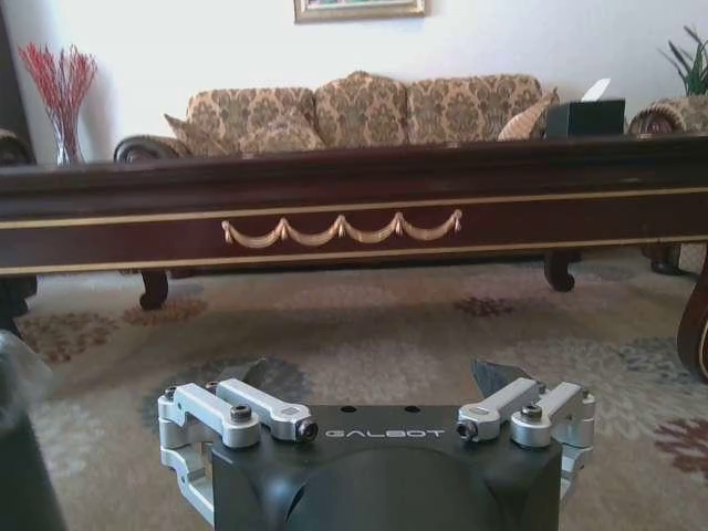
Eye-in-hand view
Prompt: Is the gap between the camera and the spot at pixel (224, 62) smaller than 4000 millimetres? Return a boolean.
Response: true

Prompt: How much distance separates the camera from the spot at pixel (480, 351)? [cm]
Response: 110.7

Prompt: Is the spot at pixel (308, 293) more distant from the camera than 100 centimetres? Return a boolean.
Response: true

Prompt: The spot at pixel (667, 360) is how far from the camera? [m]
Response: 1.006

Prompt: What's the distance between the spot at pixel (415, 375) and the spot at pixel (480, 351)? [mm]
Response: 215

